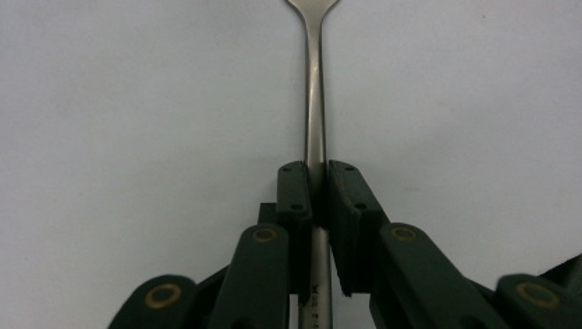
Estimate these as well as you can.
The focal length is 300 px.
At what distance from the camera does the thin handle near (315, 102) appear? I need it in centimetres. 10.6 cm
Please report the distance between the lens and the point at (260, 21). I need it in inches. 4.1 in
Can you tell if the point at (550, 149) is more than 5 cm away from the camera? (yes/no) yes
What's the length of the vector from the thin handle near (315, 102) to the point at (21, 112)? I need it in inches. 4.1 in
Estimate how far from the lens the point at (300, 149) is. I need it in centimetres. 10.0 cm
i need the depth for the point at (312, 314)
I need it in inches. 3.6 in
